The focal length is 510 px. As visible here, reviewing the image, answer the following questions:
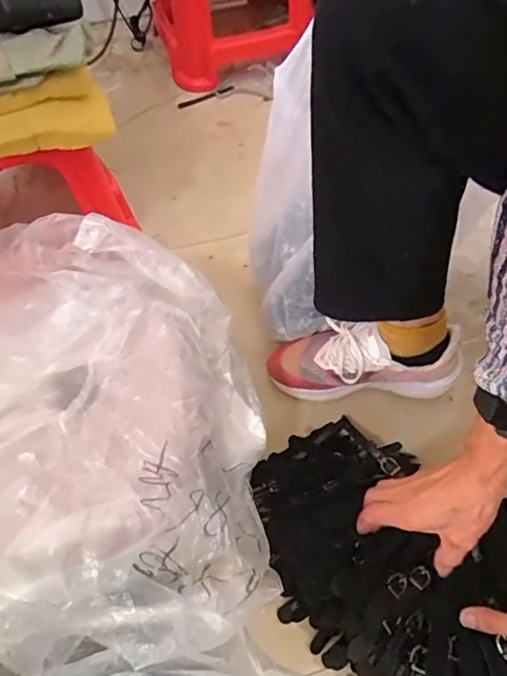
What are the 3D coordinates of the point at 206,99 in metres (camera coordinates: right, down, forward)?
(-0.094, -0.484, 1.054)

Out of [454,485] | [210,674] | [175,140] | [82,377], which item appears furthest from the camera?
[175,140]

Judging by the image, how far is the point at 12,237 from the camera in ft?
1.761

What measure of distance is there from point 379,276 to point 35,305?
13.30 inches

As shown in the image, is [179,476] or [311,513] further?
[311,513]

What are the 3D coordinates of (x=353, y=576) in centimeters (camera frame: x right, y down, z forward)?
(9.0, 21.4, 44.4)

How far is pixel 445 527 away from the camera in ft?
1.351

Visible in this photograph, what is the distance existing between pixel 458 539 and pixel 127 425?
28.8 cm

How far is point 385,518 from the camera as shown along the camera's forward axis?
0.441 meters

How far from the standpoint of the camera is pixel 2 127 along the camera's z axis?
1.849 ft

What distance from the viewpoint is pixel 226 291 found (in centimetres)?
78.3

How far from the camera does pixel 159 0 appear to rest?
114.1 centimetres

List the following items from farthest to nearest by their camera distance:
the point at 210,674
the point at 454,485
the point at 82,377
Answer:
the point at 82,377 > the point at 454,485 > the point at 210,674

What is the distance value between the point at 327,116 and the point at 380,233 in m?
0.129

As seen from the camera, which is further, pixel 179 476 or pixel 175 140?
pixel 175 140

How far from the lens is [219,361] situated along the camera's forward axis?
47.1 centimetres

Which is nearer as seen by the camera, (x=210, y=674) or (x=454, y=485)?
(x=210, y=674)

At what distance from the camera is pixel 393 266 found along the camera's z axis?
19.66 inches

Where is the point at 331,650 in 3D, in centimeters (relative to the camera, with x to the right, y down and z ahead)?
(7.6, 30.4, 48.0)

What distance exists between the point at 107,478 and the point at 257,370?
1.016 ft

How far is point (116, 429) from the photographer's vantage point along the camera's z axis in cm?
41.1

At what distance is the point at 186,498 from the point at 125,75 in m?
1.021

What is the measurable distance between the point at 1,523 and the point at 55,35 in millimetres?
522
